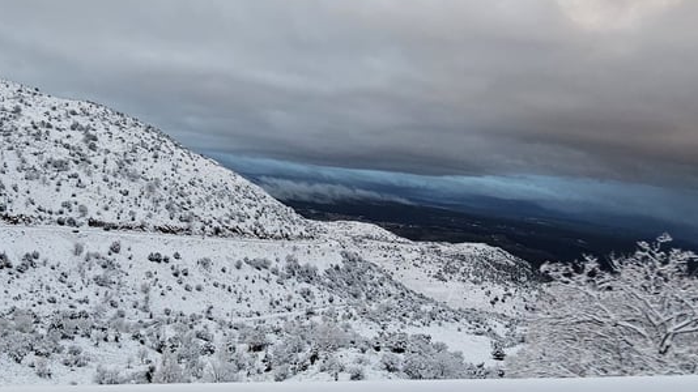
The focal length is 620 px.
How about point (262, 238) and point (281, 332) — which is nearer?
point (281, 332)

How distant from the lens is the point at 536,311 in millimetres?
13867

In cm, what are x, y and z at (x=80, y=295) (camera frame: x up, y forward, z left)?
(-311, 1813, 839)

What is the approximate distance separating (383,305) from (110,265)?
37.8ft

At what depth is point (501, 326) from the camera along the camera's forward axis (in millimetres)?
24376

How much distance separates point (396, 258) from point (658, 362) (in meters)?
36.4

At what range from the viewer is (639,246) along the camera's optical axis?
1297cm

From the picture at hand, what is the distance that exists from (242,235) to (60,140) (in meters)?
11.6

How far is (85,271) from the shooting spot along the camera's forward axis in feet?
65.9

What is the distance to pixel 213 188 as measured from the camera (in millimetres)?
36964

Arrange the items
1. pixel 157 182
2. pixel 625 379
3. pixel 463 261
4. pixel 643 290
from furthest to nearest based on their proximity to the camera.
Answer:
pixel 463 261 → pixel 157 182 → pixel 643 290 → pixel 625 379

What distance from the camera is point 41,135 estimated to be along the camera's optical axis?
104 feet

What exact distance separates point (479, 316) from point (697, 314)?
16075 millimetres

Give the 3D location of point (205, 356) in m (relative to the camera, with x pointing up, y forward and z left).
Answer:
(-3.67, 13.94, 3.38)

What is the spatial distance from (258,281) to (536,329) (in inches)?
563

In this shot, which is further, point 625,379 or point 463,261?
point 463,261

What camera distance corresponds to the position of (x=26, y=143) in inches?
1173

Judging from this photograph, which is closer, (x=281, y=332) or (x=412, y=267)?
(x=281, y=332)

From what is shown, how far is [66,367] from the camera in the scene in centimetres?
1170

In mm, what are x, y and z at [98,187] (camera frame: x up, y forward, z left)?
(403, 28781, 12425)

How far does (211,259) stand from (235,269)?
3.70ft

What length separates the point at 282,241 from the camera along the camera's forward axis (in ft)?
109

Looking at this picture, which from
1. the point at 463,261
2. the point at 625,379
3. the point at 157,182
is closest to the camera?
the point at 625,379
